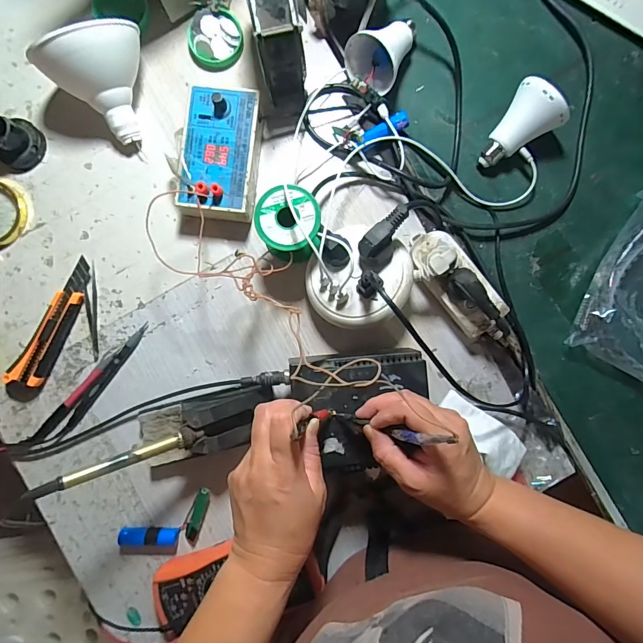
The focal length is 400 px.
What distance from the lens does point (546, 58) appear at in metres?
0.487

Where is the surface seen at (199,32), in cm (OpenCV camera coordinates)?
(-14.5, -34.3, 47.7)

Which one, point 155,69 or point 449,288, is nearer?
point 449,288

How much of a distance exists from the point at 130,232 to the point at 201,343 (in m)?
0.161

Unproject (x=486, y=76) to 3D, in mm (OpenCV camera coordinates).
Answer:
(201, -298, 489)

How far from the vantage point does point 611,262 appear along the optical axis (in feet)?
1.511

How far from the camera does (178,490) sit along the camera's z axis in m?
0.484

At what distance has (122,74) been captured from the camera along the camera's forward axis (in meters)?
0.442

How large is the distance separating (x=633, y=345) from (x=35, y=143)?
0.732 meters

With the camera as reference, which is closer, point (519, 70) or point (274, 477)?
point (274, 477)

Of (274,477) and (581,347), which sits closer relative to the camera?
(274,477)

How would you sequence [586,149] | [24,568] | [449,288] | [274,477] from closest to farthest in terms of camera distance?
[274,477], [449,288], [586,149], [24,568]

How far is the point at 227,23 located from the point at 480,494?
1.897 feet

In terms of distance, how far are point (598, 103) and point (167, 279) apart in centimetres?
56.3

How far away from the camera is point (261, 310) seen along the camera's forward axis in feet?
1.578

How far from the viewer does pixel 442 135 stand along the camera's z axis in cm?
48.8

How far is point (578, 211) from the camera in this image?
48.4 centimetres

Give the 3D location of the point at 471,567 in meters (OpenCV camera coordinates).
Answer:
(0.124, 0.204, 0.333)

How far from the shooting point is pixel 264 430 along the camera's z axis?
0.307 metres

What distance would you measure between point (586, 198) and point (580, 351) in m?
0.184

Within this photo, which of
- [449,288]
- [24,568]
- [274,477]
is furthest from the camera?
[24,568]

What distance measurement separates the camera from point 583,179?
1.594ft

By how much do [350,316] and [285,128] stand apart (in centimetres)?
24.8
